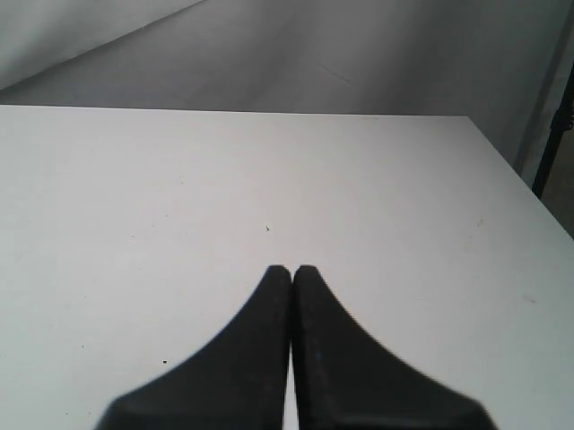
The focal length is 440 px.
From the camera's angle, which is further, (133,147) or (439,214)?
(133,147)

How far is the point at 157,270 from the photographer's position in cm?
38.6

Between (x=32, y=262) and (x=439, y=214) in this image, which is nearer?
(x=32, y=262)

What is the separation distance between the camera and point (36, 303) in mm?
351

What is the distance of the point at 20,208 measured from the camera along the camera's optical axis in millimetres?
455

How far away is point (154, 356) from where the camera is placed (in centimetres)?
31.4

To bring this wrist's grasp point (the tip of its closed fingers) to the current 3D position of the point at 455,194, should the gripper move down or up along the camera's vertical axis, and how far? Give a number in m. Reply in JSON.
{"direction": "up", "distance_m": 0.037}

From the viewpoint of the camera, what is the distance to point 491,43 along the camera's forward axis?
0.867 metres

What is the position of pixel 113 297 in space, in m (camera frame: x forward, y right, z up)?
(0.358, -0.139, -0.081)

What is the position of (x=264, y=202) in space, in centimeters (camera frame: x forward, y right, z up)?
(48.1, -2.4, -0.5)

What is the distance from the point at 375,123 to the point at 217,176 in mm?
275

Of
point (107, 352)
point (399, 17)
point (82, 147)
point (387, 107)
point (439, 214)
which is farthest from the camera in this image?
point (387, 107)

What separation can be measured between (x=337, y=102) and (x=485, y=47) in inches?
11.90

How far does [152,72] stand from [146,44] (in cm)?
5.3

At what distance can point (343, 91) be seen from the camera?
0.908 m

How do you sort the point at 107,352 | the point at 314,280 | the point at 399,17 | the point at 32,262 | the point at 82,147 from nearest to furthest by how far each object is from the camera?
the point at 314,280
the point at 107,352
the point at 32,262
the point at 82,147
the point at 399,17

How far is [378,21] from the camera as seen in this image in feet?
2.735

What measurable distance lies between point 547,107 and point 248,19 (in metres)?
0.650

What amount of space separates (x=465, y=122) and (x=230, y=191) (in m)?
0.398

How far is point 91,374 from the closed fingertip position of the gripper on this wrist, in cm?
23.9

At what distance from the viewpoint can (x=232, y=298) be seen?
1.188 feet

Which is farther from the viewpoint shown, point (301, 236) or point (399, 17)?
point (399, 17)

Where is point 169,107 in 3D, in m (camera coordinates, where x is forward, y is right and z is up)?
(0.913, -0.241, 0.185)

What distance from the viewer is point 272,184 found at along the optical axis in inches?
20.18

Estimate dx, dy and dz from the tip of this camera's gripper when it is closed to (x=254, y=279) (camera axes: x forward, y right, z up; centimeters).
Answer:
(26.1, -2.9, -3.7)

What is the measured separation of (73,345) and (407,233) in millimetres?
309

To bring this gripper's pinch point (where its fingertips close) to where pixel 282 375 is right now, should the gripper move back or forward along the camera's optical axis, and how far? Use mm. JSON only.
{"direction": "back", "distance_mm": 54}
